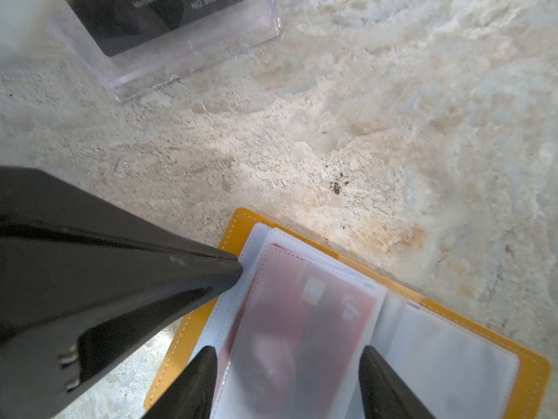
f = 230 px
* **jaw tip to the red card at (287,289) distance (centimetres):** 2.8
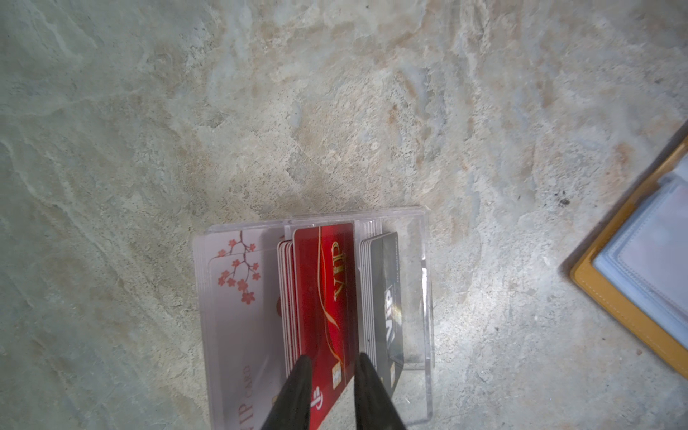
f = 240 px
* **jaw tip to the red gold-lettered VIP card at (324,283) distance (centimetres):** 3.7
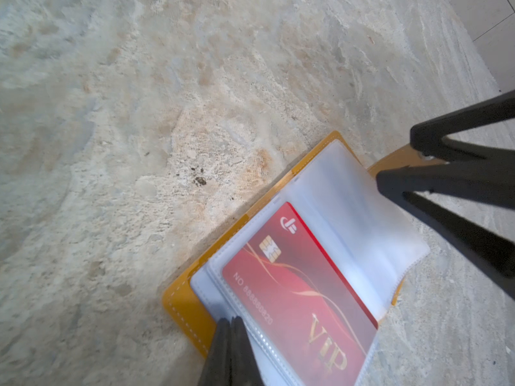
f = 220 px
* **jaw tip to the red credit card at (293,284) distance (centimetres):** 3.9
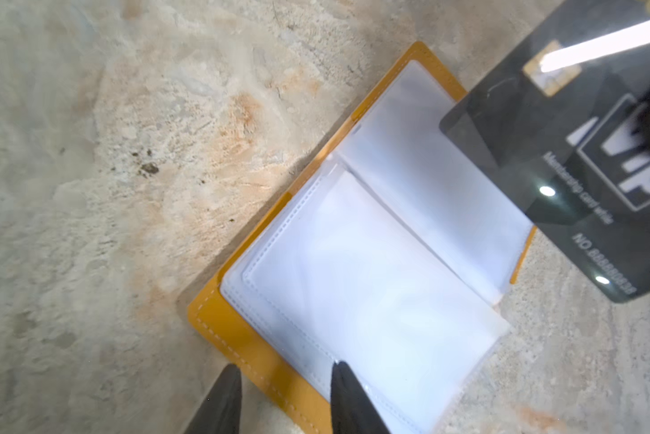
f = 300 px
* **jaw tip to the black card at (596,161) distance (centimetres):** 11.1
